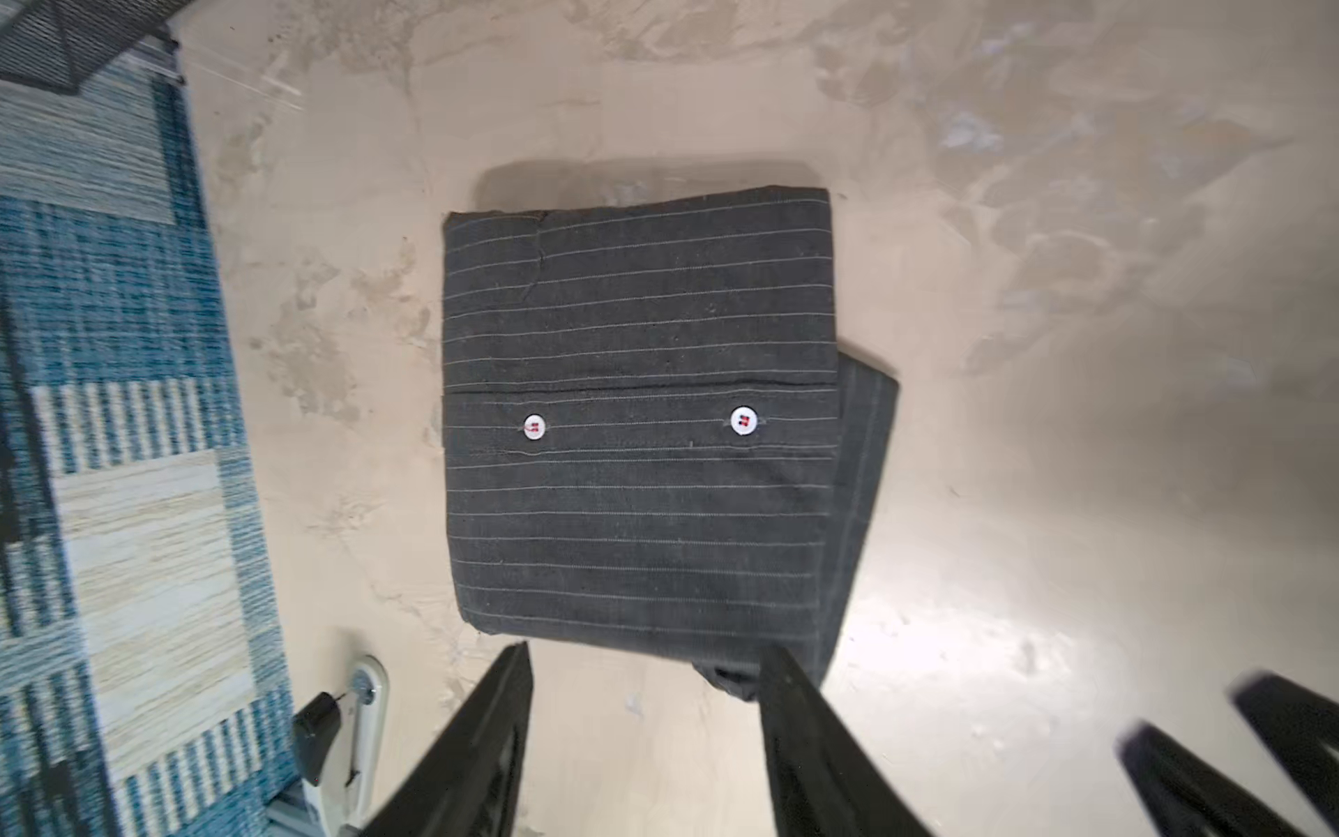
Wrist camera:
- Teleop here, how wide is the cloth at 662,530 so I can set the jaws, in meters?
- 0.226 m.
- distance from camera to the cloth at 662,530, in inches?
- 8.9 in.
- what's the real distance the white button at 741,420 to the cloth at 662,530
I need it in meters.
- 0.063 m.
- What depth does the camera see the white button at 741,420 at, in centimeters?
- 21.7 cm.
